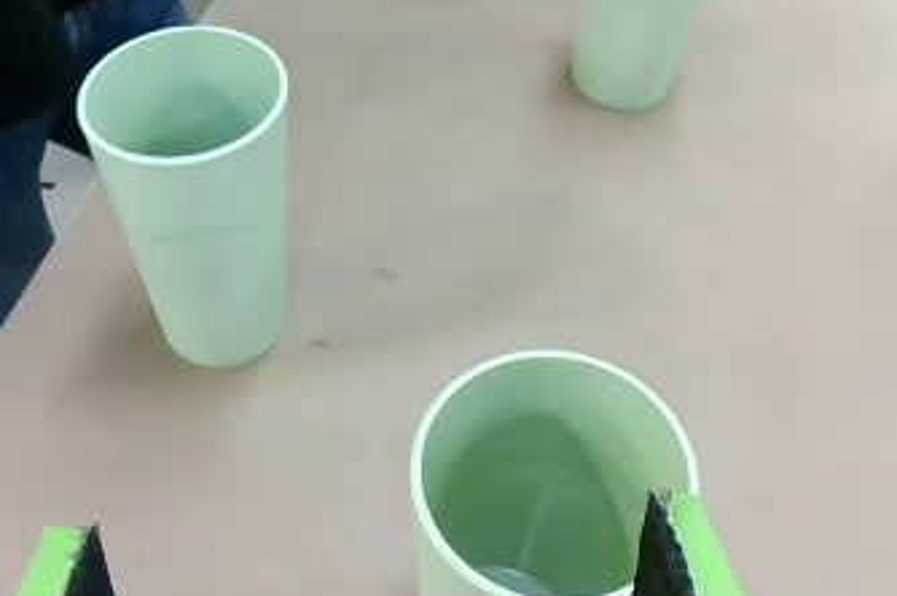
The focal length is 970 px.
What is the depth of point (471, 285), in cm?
52.6
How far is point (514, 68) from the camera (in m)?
0.64
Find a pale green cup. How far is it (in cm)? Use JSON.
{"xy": [183, 106], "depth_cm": 44.5}
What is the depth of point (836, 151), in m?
0.58
